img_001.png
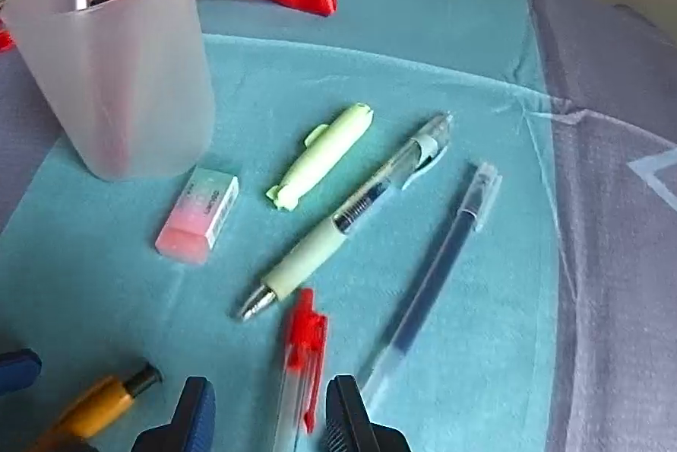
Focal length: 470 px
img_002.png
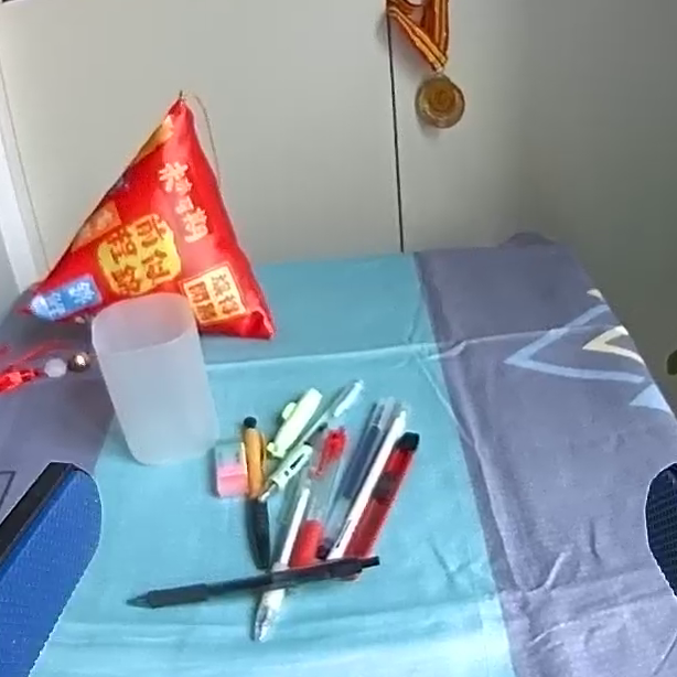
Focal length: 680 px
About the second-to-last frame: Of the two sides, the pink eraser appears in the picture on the left.
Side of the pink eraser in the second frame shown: left.
